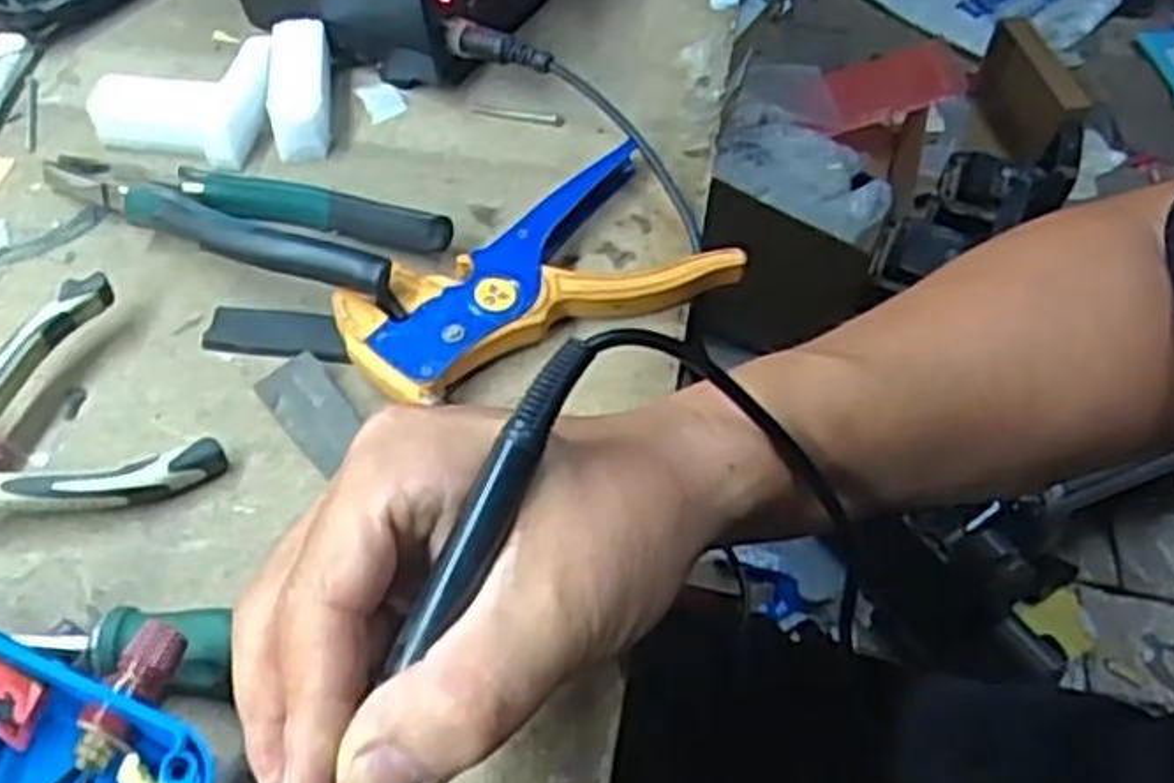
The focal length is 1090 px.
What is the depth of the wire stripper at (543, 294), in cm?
46.5
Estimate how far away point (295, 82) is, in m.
0.542
